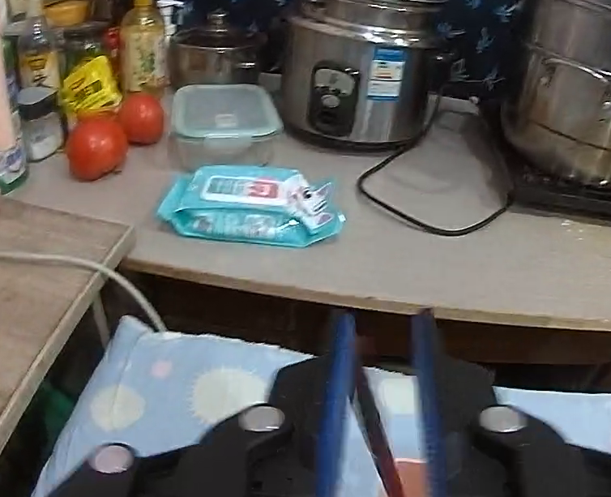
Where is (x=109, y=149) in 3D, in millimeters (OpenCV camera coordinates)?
(-260, -122, 612)

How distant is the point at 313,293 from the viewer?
497 millimetres

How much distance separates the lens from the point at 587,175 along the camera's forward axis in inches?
24.25

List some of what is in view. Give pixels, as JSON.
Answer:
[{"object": "dark red chopstick", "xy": [390, 470]}]

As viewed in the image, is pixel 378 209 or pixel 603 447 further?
pixel 378 209

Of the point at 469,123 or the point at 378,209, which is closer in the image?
the point at 378,209

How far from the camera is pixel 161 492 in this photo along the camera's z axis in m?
0.073

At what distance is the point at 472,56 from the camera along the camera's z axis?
35.90 inches

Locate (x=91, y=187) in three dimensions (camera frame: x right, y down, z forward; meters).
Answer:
(-0.281, -0.071, 0.605)

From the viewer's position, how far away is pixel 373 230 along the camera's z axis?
0.583m

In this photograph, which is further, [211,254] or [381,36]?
[381,36]

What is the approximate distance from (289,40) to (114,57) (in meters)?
0.324

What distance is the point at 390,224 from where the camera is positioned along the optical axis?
0.593 m

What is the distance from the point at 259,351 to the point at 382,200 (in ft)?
0.926

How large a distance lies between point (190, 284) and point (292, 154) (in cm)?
28.0

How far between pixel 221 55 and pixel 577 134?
0.599 m

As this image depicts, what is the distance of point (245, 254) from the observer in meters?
0.530

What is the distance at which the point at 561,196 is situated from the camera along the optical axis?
0.620m
